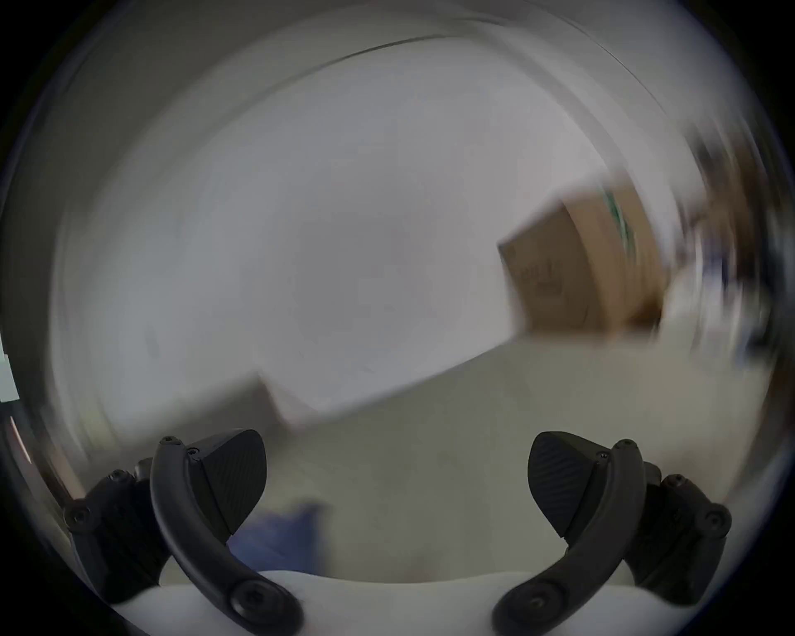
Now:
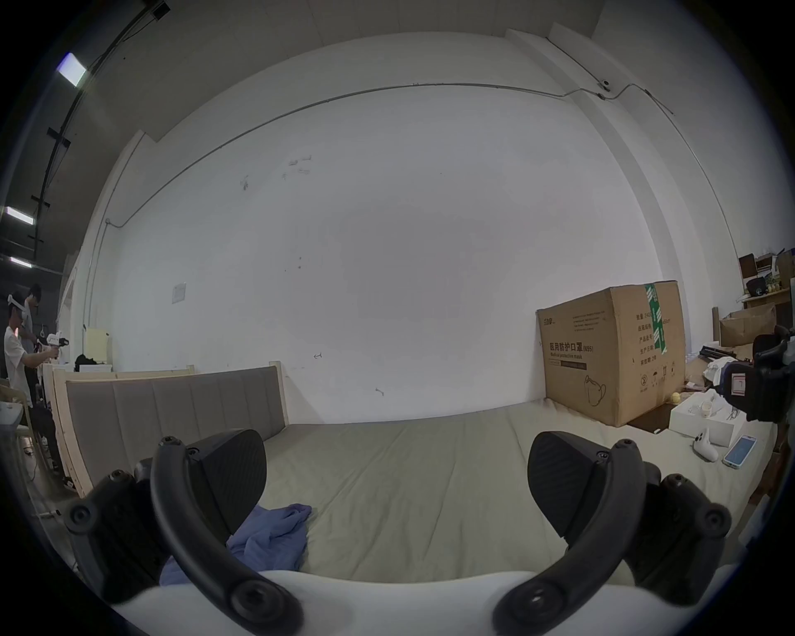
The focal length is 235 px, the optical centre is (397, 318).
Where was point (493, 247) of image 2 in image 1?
[437, 192]
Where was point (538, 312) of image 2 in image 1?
[499, 245]
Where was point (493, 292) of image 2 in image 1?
[449, 236]
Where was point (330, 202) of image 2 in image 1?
[262, 194]
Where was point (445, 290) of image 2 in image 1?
[399, 247]
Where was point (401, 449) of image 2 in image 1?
[399, 415]
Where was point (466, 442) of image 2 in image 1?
[461, 391]
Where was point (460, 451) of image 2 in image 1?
[457, 402]
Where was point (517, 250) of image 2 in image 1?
[463, 189]
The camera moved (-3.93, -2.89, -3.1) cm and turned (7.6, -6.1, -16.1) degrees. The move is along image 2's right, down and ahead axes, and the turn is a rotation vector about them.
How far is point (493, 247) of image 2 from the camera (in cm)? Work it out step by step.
Same point in image 1: (437, 192)
Lens distortion: too large to triangulate
Depth ≈ 125.3 cm
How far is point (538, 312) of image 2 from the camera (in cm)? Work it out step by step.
Same point in image 1: (499, 245)
Lens distortion: too large to triangulate
Depth ≈ 117.9 cm
